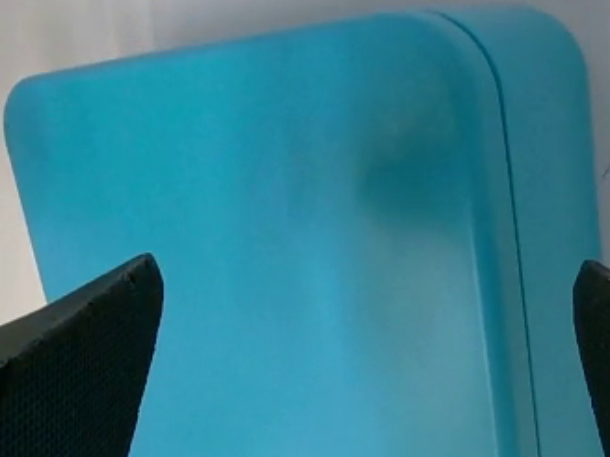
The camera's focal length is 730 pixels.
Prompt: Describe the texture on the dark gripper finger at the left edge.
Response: It has a fine, grid-like texture of small bumps.

Prompt: How far are the teal box at [322, 305] and point [272, 294] from each other? Tell me briefly.
Response: Best guess: 0.7in.

Prompt: Determine whether the teal box at [322, 305] is located at a distance greater than 10in from the camera.
Response: nope

Prompt: Does the camera see point [553, 93] from a shorter distance than point [13, 251]?
Response: yep

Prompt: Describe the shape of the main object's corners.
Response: Smoothly rounded

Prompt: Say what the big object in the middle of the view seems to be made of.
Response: It seems to be made of smooth, matte plastic.

Prompt: Would you say point [235, 404] lies more than 5in from where the camera is?
Response: yep

